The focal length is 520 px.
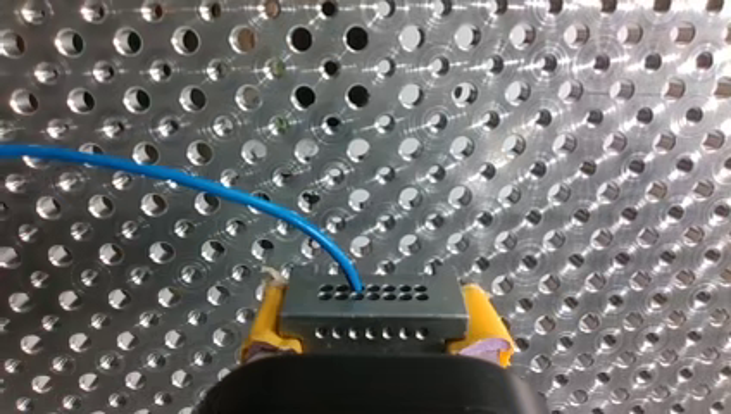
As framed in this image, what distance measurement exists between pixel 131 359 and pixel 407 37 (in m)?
0.18

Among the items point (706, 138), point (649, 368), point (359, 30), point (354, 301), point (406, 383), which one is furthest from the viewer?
point (649, 368)

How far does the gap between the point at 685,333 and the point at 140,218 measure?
9.47 inches

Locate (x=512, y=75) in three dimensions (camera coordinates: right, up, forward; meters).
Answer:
(0.054, 0.054, 0.193)

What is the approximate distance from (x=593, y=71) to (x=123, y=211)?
0.19m

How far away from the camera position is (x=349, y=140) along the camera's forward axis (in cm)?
19.8

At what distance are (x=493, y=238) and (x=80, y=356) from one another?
0.18 meters

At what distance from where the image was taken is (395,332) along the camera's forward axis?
0.378 ft

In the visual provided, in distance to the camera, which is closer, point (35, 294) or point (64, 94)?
point (64, 94)

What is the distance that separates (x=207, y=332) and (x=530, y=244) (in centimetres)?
14.1

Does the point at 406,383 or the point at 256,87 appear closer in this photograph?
the point at 406,383

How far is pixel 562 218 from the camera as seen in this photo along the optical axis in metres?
0.21

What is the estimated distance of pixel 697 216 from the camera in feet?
0.71

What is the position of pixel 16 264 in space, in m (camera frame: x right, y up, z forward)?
(-0.140, -0.017, 0.208)

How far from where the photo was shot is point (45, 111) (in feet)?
0.62

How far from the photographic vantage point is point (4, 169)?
0.640 feet

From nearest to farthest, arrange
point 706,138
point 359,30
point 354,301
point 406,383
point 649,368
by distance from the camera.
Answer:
point 406,383, point 354,301, point 359,30, point 706,138, point 649,368

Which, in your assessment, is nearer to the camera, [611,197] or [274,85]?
[274,85]

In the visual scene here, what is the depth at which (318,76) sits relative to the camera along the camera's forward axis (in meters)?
0.19

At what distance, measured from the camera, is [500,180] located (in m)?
0.21

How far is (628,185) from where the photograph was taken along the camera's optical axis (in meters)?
0.21

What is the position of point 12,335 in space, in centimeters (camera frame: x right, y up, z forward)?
(-14.9, -4.8, 21.8)
